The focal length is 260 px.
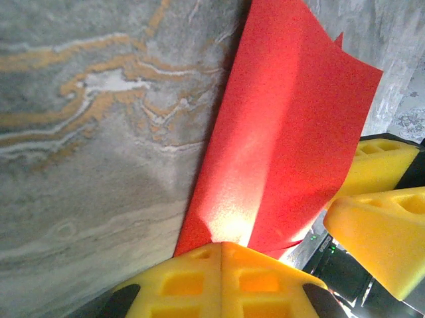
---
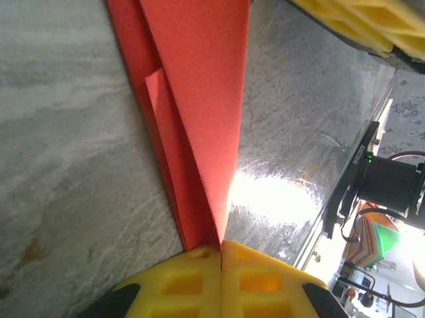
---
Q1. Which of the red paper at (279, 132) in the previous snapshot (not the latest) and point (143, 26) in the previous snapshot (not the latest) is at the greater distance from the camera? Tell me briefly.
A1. Probably the red paper at (279, 132) in the previous snapshot (not the latest).

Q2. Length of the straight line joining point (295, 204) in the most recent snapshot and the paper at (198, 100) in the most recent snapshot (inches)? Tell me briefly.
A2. It's about 5.1 inches.

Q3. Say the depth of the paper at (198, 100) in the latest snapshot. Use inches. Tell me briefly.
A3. Depth: 2.6 inches.

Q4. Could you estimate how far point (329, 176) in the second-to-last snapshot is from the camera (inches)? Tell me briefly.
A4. It's 4.6 inches away.

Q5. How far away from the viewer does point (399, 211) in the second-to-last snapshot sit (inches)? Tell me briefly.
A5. Depth: 3.8 inches.

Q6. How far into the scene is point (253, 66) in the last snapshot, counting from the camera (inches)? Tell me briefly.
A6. About 3.4 inches.

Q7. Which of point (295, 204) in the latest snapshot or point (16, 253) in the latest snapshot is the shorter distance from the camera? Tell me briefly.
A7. I'd say point (16, 253) in the latest snapshot.

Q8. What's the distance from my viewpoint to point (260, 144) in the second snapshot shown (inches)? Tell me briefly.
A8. Somewhere near 4.1 inches.

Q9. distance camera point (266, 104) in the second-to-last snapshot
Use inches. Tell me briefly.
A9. It's 3.0 inches away.

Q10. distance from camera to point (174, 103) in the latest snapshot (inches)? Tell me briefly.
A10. Looks like 2.4 inches.

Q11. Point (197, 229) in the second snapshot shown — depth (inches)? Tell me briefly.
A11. I'd say 3.2 inches.

